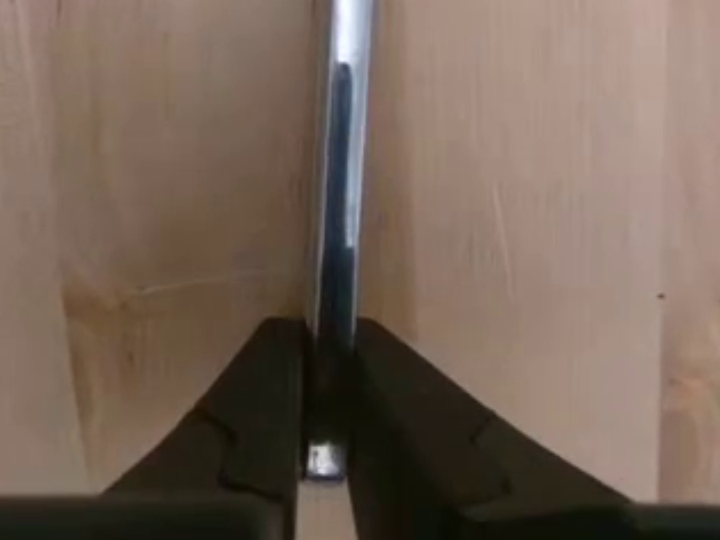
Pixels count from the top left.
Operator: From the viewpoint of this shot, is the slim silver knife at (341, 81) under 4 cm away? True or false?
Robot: False.
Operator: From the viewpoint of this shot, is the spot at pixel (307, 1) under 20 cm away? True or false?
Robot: True.
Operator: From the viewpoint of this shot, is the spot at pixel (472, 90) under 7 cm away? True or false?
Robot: False.
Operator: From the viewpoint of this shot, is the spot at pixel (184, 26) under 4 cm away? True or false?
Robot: False.
